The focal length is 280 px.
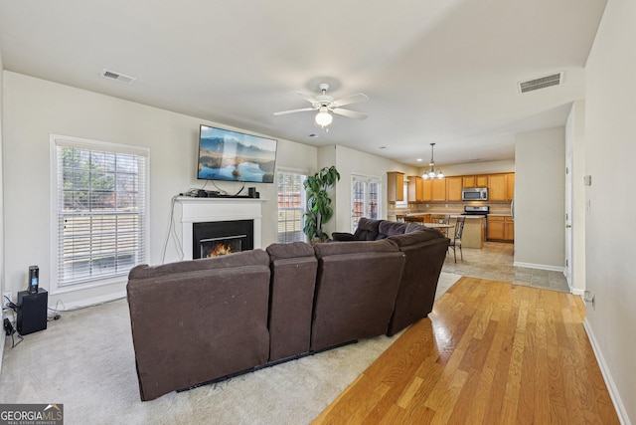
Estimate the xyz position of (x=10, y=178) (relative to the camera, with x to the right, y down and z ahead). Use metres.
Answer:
(-3.14, -0.35, 2.89)

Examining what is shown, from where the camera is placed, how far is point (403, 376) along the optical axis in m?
2.00

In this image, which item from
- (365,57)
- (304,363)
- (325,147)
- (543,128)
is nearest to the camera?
(304,363)

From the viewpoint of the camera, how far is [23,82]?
2.97 meters

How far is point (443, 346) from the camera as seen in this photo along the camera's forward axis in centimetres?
243

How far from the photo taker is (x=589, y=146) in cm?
257

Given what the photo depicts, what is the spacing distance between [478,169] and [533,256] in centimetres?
482

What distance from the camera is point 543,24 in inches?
84.8

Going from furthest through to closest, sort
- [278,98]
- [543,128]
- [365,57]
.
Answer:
[543,128], [278,98], [365,57]

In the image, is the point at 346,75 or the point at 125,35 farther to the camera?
the point at 346,75

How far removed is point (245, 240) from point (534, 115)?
5.08m

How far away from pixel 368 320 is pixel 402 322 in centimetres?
50

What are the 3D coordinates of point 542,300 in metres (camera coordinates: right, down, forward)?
(2.85, 1.11, 3.59)

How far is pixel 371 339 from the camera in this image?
2559 mm

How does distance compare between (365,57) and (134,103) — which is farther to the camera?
(134,103)

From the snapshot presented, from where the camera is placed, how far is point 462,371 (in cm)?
207

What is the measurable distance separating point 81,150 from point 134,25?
1.96 metres

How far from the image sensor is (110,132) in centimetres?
357

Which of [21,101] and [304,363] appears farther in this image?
[21,101]

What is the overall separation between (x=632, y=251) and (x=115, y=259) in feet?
15.7

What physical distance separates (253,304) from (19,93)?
11.2 feet

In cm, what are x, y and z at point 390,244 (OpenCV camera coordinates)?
(62, 28, 245)

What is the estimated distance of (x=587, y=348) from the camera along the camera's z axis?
7.80 feet
